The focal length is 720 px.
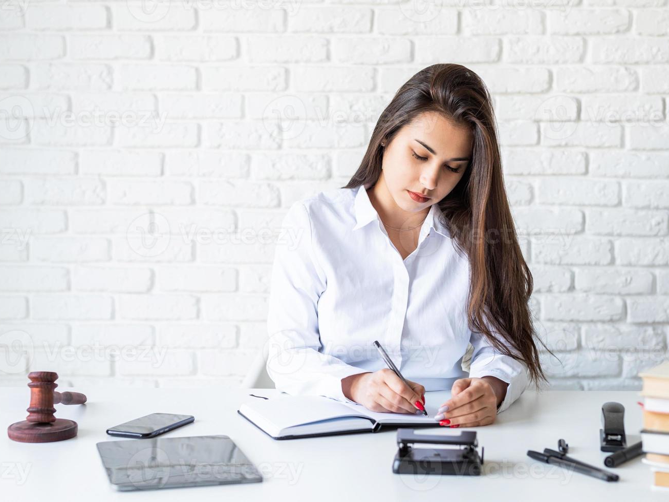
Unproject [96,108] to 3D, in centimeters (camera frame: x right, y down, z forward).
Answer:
(-73, -44, 221)

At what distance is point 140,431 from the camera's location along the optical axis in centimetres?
118

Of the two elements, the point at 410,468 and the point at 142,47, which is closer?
the point at 410,468

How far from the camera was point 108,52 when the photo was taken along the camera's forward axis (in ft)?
7.22

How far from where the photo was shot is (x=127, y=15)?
7.17 feet

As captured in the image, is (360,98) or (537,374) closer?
(537,374)

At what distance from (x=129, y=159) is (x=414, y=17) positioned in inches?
38.1

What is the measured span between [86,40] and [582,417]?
1.77 m

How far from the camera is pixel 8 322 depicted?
2270 mm

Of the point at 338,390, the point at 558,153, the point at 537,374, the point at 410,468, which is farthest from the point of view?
the point at 558,153

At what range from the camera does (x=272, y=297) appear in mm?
1693

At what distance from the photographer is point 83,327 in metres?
2.27

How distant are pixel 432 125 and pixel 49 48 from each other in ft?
4.23

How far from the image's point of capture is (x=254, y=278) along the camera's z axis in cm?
224

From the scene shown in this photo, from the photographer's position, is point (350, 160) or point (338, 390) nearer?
point (338, 390)

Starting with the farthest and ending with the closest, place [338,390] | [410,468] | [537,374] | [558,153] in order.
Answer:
1. [558,153]
2. [537,374]
3. [338,390]
4. [410,468]

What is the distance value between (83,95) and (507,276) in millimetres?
1393

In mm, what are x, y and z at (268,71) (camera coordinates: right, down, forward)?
(-198, -541, 2179)

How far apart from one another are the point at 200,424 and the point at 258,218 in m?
1.04

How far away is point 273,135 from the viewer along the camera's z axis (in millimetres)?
2193

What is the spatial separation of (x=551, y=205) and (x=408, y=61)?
616mm

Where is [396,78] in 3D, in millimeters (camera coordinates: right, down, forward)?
(187, -519, 2162)

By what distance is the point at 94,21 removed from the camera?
2192mm
